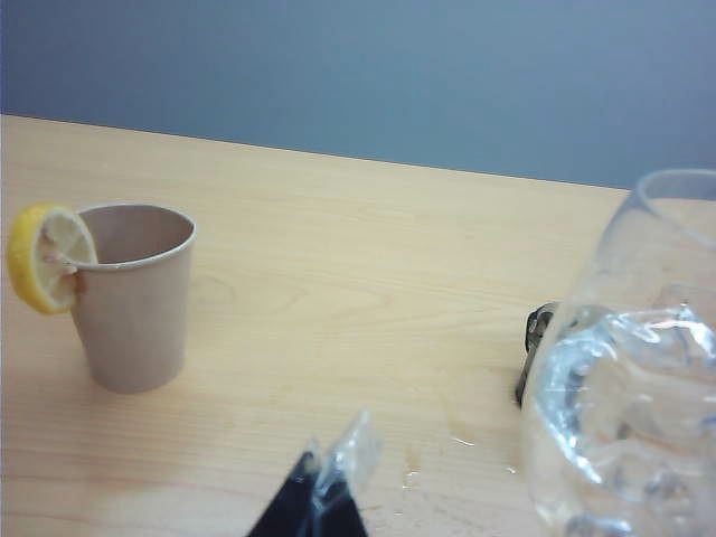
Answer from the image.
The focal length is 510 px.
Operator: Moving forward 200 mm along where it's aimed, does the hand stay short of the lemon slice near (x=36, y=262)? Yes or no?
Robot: No.
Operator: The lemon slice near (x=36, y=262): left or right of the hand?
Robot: Looks like left.
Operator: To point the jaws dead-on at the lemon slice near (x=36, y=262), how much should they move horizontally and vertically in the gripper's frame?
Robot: Move 139 mm to the left and 27 mm down.
